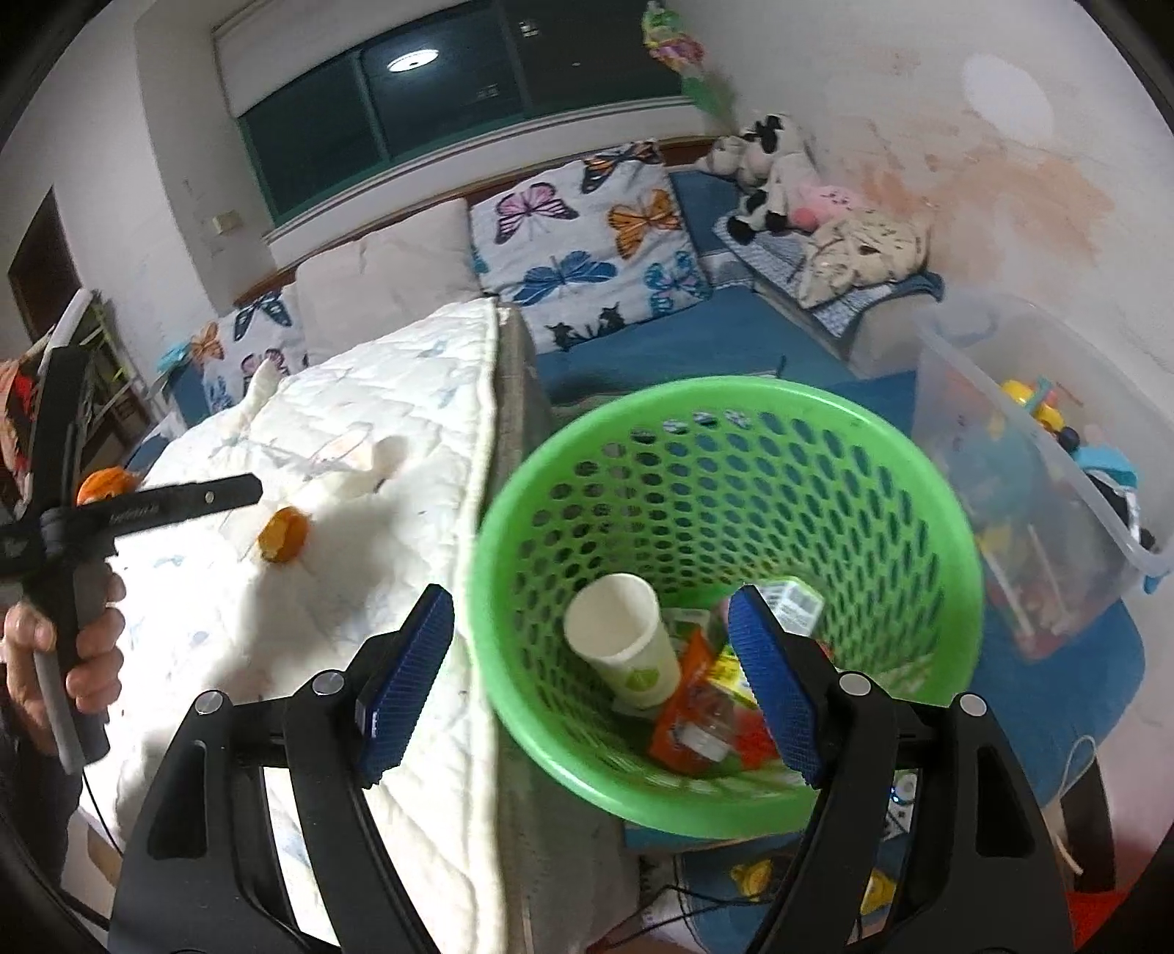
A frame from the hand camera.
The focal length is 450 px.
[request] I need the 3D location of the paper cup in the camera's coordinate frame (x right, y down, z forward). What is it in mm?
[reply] (16, 101, 292)
